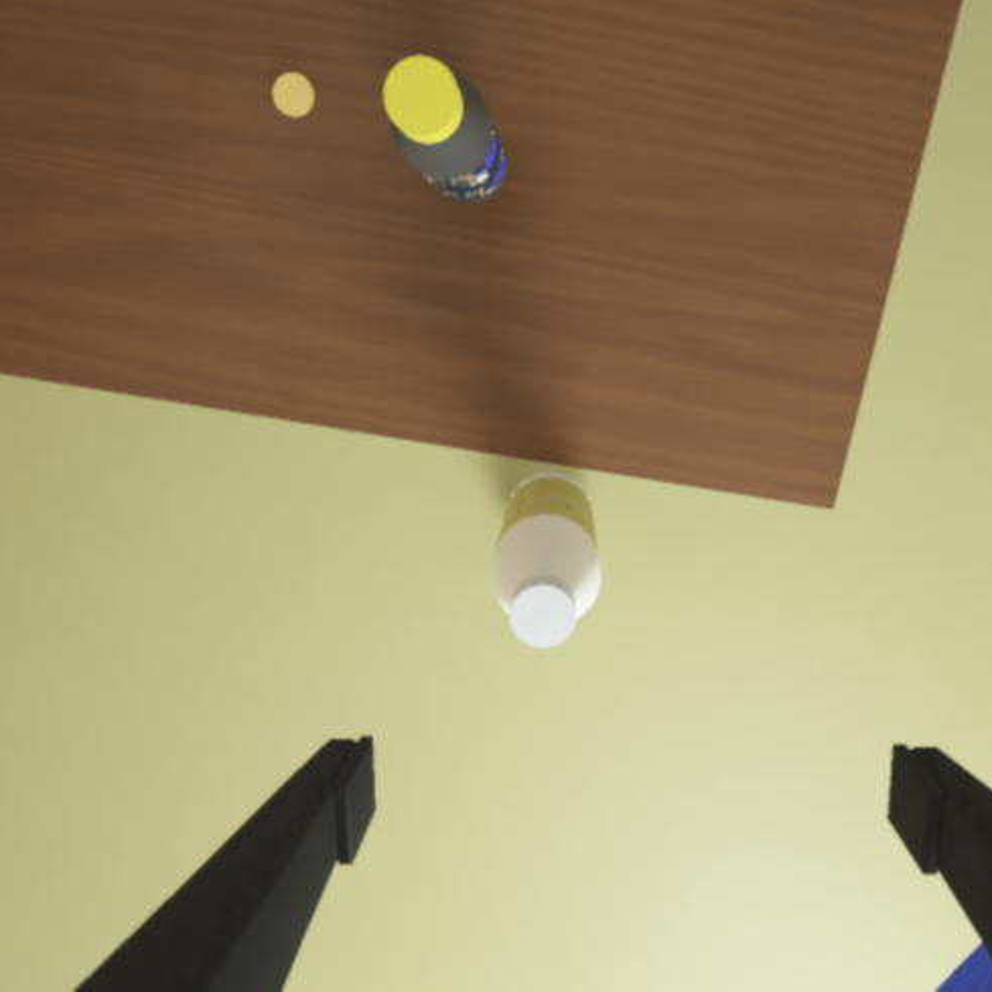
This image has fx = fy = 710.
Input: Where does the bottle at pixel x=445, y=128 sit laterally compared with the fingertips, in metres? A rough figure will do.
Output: Estimate: 0.06 m left.
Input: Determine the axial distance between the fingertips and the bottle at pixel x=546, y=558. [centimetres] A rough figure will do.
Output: Something like 21 cm.
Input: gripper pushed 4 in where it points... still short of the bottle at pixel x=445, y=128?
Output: Yes
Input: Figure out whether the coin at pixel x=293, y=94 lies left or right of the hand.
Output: Left, no doubt.
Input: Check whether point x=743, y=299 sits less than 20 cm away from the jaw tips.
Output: No
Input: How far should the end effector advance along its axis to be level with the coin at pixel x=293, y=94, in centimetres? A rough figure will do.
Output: Approximately 32 cm.
